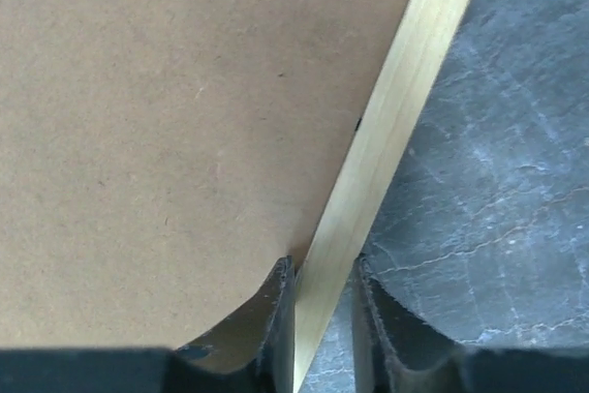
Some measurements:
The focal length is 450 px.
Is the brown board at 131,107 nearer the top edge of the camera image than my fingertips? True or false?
True.
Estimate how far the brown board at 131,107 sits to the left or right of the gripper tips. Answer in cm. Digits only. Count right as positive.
-6.6
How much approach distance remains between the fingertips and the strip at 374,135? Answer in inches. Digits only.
0.9
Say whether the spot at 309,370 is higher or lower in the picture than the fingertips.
Lower.
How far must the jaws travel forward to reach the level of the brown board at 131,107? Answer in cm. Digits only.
4.3
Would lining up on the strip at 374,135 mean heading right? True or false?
True.
